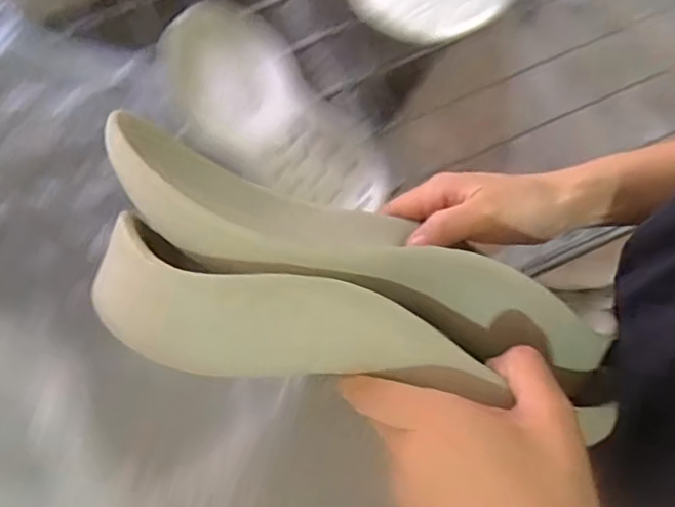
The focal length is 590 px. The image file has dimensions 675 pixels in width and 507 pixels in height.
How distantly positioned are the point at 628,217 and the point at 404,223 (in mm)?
144

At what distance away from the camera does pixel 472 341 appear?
1.011ft

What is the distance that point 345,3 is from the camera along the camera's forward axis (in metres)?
0.696

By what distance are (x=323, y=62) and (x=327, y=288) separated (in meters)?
0.465

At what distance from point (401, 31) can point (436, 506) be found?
55.6 centimetres

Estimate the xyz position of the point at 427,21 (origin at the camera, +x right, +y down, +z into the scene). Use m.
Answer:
(0.103, -0.268, 0.684)

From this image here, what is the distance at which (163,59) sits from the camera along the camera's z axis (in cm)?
63.0

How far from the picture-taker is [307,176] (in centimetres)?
58.9

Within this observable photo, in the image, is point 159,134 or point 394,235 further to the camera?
point 394,235

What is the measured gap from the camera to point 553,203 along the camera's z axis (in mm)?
362

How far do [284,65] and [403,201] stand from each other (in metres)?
0.318

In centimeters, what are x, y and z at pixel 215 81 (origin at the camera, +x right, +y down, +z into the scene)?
(-12.6, -17.9, 61.7)

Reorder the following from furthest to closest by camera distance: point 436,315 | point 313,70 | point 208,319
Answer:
point 313,70
point 436,315
point 208,319

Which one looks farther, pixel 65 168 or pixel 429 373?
pixel 65 168

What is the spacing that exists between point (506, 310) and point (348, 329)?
3.41 inches

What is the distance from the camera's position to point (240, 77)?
0.619m

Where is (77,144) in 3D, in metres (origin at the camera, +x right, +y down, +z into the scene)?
(-0.276, -0.116, 0.630)

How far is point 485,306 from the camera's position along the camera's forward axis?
0.306 metres

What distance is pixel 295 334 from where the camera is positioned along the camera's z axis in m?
0.270

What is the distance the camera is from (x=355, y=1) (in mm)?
683

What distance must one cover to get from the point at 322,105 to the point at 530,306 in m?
0.379

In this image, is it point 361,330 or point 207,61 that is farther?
point 207,61

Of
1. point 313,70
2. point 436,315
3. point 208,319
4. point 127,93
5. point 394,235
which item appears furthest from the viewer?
point 313,70
